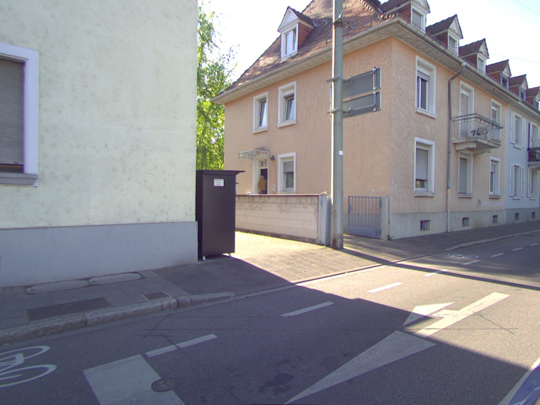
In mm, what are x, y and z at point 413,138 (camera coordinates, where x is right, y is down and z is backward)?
(5638, -2403, -12930)

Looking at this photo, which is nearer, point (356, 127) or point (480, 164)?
point (356, 127)

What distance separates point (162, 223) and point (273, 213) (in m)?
5.55

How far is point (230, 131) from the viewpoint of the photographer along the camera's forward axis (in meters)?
20.6

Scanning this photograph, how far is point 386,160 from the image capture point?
12.2 m

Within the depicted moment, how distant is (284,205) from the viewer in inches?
447

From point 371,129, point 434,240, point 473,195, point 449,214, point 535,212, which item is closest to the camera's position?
point 434,240

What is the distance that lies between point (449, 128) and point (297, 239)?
937 centimetres

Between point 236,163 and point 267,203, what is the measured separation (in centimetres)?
843

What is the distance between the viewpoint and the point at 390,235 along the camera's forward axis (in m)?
11.8

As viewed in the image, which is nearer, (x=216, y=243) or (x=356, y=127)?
(x=216, y=243)

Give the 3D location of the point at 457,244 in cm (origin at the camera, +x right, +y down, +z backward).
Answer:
(626, 136, -1102)

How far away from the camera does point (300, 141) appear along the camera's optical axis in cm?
1561

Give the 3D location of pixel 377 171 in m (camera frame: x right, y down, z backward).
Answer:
(4.04, -1.13, -12.44)

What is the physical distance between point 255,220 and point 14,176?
820 cm

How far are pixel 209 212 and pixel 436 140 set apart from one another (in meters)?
11.0

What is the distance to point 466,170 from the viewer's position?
16458mm

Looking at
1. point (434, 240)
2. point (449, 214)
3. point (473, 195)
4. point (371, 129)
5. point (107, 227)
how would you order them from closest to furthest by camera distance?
point (107, 227) → point (434, 240) → point (371, 129) → point (449, 214) → point (473, 195)

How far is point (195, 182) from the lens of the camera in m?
7.25

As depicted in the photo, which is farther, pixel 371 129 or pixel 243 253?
pixel 371 129

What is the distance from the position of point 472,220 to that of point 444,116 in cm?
553

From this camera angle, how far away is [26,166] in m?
5.46

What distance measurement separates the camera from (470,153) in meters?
16.7
